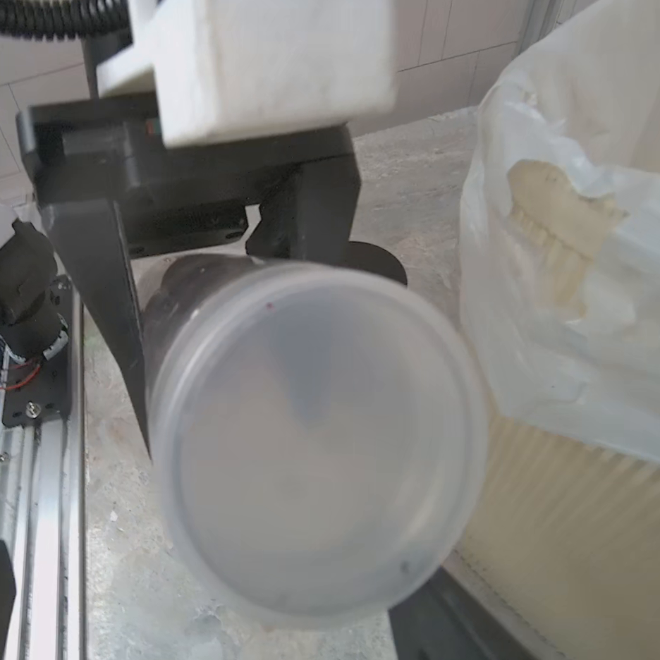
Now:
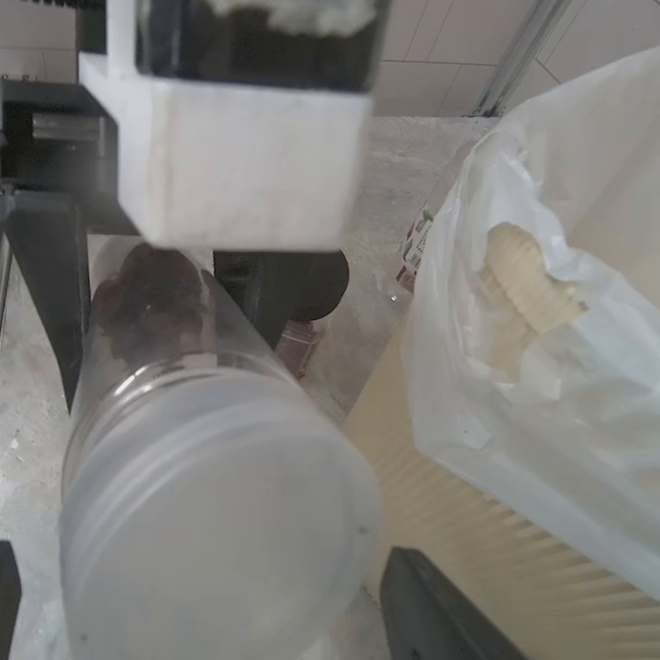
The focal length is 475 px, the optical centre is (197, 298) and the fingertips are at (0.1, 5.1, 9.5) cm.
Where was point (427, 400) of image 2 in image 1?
[502, 363]
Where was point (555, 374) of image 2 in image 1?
[623, 295]
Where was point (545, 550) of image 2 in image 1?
out of view
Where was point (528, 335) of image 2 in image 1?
[583, 265]
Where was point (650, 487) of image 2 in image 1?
out of view
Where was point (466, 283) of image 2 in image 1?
[507, 234]
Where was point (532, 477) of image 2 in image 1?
[640, 414]
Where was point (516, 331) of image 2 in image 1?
[571, 265]
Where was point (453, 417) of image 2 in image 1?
[535, 373]
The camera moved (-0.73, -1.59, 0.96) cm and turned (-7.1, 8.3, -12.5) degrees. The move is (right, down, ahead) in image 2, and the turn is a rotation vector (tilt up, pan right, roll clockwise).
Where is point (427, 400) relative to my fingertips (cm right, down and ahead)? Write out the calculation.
Match in image 1: (502, 363)
Lens distortion: small
Corrected for the turn = (502, 363) rotated by (7.1, -8.3, 12.5) degrees = (396, 353)
Shift in y = 353 - 400 = -47 px
Pixels from centre = 353 - 298 = 55 px
Depth = (focal length * move down - pixels from centre * move ahead) / shift = (475 * (-1.59) - 55 * 0.96) / (-47) = (-755.25 - 52.8) / (-47) = -808.05 / (-47) = 17.2 cm
Right of the camera ~ 8.4 cm
Down from the camera ~ 3.4 cm
From the fingertips = (right, down, depth) - fingertips = (8.4, 3.4, 17.2) - (0.1, 5.1, 9.5) = (8.3, -1.7, 7.7) cm
Between the fingers? no
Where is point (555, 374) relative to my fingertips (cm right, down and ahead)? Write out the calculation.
Match in image 1: (623, 295)
Lens distortion: small, but non-square pixels can throw off triangulation
Estimated depth ~ 13.6 cm
Right of the camera ~ 10.3 cm
Down from the camera ~ 2.0 cm
From the fingertips = (right, down, depth) - fingertips = (10.3, 2.0, 13.6) - (0.1, 5.1, 9.5) = (10.2, -3.1, 4.1) cm
Between the fingers? no
